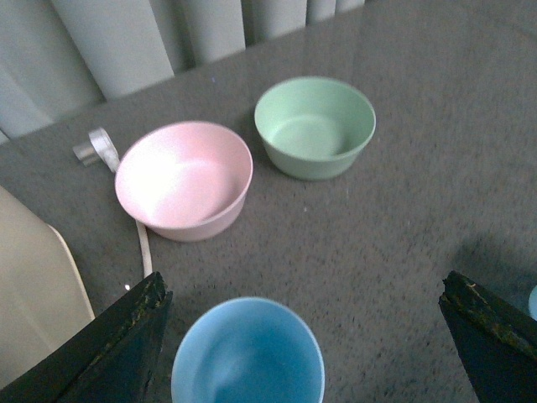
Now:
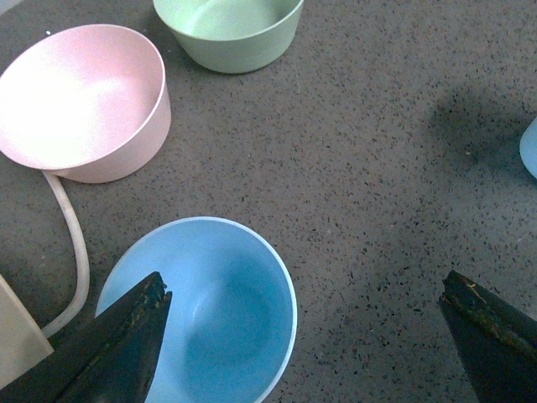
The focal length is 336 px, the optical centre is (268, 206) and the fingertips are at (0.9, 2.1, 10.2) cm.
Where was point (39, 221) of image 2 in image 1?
[121, 258]
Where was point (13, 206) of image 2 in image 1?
[104, 241]
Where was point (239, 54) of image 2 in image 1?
[307, 168]
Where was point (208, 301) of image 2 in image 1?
[239, 363]
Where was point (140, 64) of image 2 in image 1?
[232, 157]
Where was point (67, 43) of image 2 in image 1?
[184, 130]
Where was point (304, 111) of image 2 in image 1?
[351, 222]
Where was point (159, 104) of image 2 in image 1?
[242, 195]
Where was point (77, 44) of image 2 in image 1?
[191, 133]
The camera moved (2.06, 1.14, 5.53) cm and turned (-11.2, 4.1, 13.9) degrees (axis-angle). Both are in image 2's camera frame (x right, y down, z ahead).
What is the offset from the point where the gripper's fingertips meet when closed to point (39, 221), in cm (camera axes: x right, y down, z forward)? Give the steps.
In image 1: (121, 258)
Lens distortion: small
With the camera's turn undone = (121, 258) rotated by (11.2, -4.1, -13.9) degrees = (104, 230)
Disparity in x = 104 - 39 = 65 px
Pixels from centre = 104 - 268 = -164 px
Depth = (focal length × move right - pixels from centre × move ahead) / disparity = (336 × 2.06 - (-164) × 5.53) / 65 = (692.16 - (-906.92)) / 65 = 1599.08 / 65 = 24.6 cm
Right of the camera ≈ -17.0 cm
Down from the camera ≈ 1.1 cm
From the fingertips = (right, down, depth) - fingertips = (-17.0, 1.1, 24.6) - (0.9, 2.1, 10.2) = (-17.9, -1.0, 14.4) cm
Between the fingers? no
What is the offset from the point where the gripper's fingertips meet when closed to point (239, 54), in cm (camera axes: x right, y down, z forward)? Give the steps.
In image 1: (307, 168)
Lens distortion: small
With the camera's turn undone = (307, 168) rotated by (11.2, -4.1, -13.9) degrees = (265, 94)
Disparity in y = 94 - 54 = 40 px
Pixels from centre = 94 - 206 = -112 px
Depth = (focal length × move down - pixels from centre × move ahead) / disparity = (336 × 1.14 - (-112) × 5.53) / 40 = (383.04 - (-619.36)) / 40 = 1002.4 / 40 = 25.1 cm
Right of the camera = (x - centre x) × depth / focal length = (239 - 268) × 25.1 / 336 = -2.2 cm
Down from the camera = (y - centre y) × depth / focal length = (54 - 206) × 25.1 / 336 = -11.4 cm
From the fingertips = (right, down, depth) - fingertips = (-2.2, -11.4, 25.1) - (0.9, 2.1, 10.2) = (-3.1, -13.5, 14.9) cm
Between the fingers? no
